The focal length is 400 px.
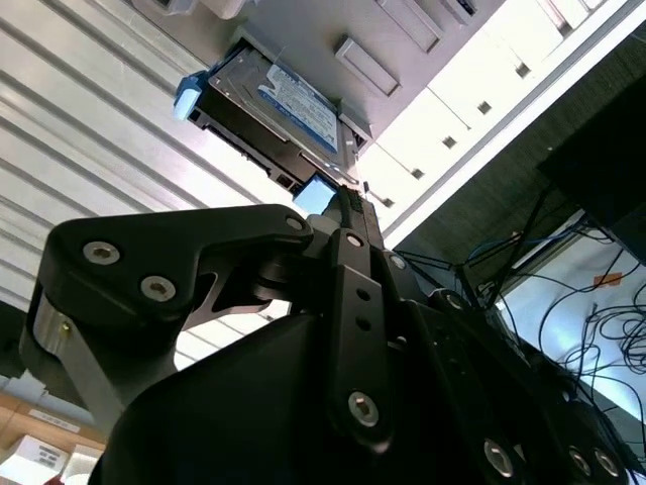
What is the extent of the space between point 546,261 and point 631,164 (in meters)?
0.40

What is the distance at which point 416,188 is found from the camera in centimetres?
38.3

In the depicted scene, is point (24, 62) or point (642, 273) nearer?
point (24, 62)

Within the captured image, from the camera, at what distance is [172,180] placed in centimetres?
37.8

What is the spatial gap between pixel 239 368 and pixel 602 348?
71.36 inches

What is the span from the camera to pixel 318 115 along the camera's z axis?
0.27 metres

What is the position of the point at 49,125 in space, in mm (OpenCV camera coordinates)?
(-241, -101, 351)

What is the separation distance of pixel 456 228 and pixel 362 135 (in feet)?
3.71

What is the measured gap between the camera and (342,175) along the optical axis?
219 mm

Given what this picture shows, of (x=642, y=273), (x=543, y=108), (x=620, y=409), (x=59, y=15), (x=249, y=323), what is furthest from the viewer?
(x=620, y=409)

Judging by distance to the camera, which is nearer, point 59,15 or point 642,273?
point 59,15

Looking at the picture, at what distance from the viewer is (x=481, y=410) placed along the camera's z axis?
7.4cm

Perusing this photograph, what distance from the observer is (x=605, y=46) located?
31.4 centimetres

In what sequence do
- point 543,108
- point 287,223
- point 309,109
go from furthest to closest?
1. point 543,108
2. point 309,109
3. point 287,223

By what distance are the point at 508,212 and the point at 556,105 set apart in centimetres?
35.4

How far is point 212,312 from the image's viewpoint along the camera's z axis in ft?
0.35

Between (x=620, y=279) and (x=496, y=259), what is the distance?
394mm

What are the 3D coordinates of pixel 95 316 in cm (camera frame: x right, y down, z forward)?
(-4.0, 1.4, 7.1)

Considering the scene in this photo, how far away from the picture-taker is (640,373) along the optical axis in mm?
1558

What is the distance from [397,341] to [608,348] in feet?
5.86

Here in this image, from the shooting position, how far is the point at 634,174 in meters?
0.94

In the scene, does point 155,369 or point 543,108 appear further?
point 543,108

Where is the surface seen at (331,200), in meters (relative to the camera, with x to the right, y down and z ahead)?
(0.004, -0.015, 0.151)
